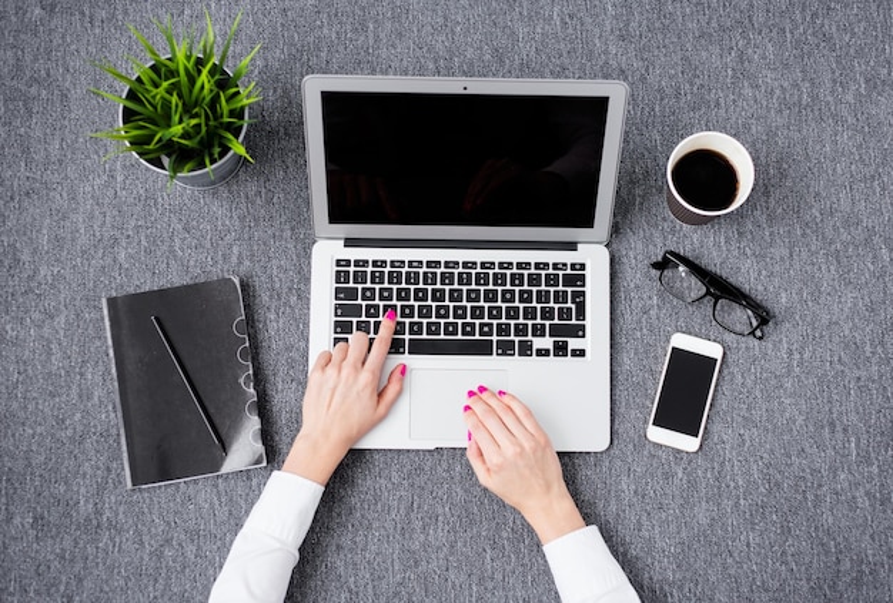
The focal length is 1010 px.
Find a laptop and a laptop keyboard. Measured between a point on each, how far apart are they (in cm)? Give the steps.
Laptop: at (468, 244), depth ≈ 110.7 cm
Laptop keyboard: at (467, 307), depth ≈ 109.7 cm
Difference in the image plane ≈ 6.8 cm
Depth difference = 110.7 - 109.7 = 1.0 cm
Total distance = √(difference in the image plane² + depth difference²) = √(6.8² + 1.0²) = 6.9 cm
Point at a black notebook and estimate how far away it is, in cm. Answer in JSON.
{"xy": [184, 382], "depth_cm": 108.2}
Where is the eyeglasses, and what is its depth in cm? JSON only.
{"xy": [715, 288], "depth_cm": 109.9}
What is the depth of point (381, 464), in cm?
107.7
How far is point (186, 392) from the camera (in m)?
1.082
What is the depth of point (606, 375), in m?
1.088
